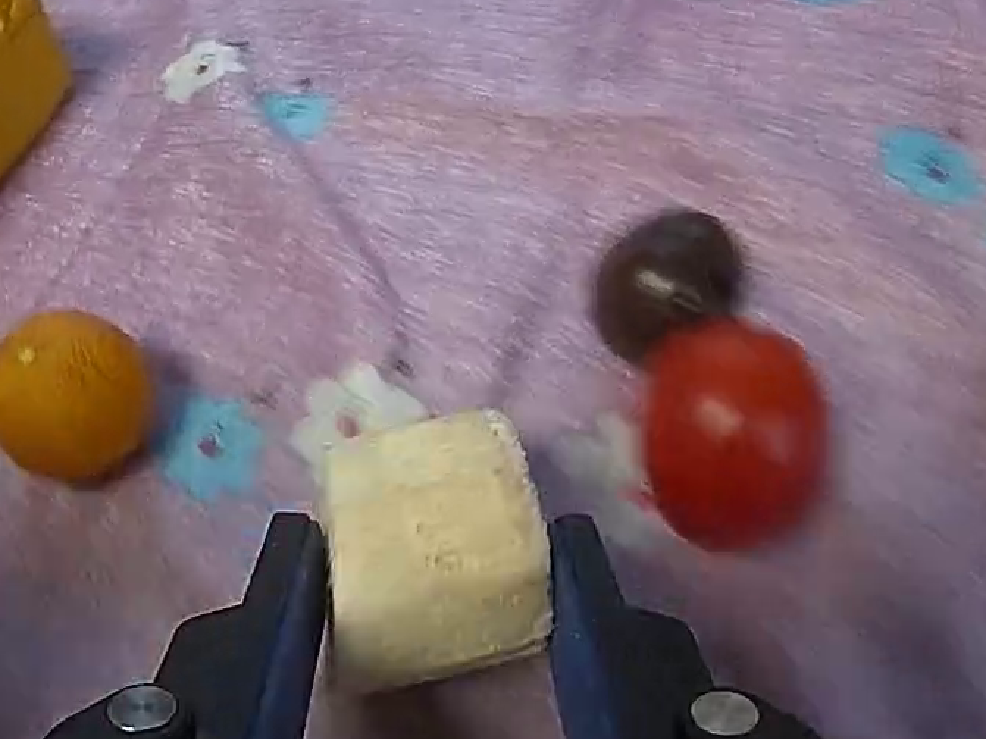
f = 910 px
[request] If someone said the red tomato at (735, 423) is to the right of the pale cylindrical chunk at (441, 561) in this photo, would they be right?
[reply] yes
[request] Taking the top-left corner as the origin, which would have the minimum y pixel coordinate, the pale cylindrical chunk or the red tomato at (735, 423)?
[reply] the red tomato
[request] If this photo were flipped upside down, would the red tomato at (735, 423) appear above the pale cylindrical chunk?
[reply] no
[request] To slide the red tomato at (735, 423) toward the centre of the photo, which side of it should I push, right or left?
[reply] right
